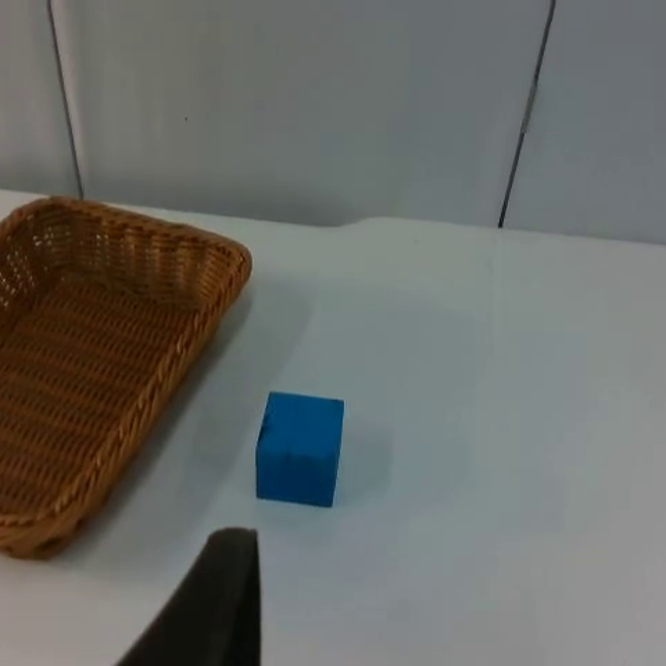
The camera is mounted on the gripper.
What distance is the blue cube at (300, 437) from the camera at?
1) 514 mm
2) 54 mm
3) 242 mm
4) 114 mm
1
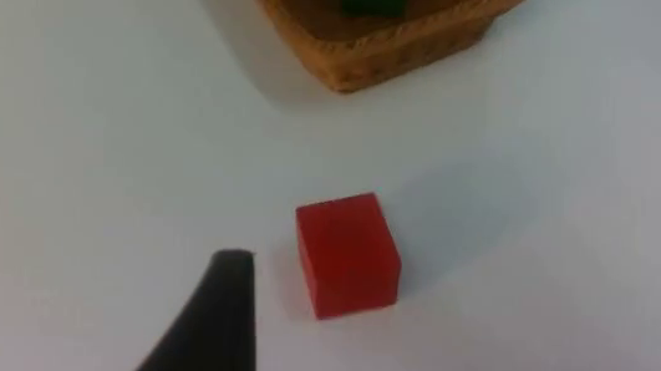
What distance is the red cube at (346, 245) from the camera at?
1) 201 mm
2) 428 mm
2
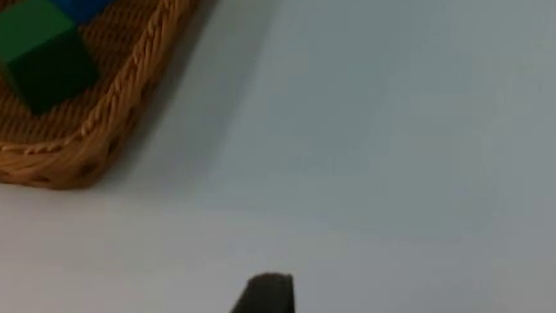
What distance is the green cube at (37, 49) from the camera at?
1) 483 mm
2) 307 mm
1
